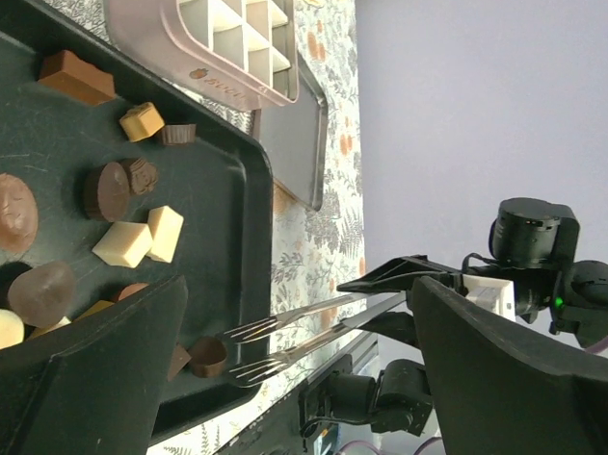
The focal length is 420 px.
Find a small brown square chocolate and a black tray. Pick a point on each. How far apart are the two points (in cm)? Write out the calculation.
Small brown square chocolate: pixel (71, 75), depth ≈ 22.2 cm
Black tray: pixel (28, 133), depth ≈ 21.9 cm
Offset across the image ≈ 3.9 cm
Depth offset = 22.2 - 21.9 = 0.3 cm
Total distance = sqrt(offset across the image^2 + depth offset^2) = sqrt(3.9^2 + 0.3^2) = 3.9 cm
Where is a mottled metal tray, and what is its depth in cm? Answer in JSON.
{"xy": [289, 127], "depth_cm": 52.3}
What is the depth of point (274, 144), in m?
0.48
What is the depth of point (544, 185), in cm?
77.7
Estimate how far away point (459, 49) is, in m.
0.83
